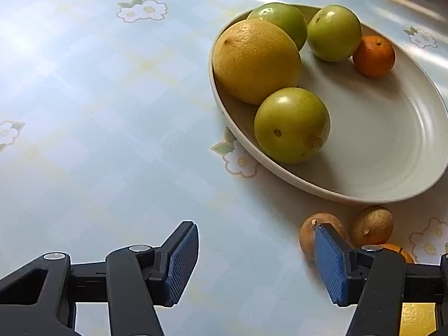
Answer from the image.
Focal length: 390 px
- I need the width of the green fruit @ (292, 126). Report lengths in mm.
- 46mm
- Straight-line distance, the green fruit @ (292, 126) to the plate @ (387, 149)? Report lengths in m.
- 0.102m
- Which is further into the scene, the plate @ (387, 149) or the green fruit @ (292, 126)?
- the plate
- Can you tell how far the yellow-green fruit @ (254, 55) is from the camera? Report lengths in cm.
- 23.7cm
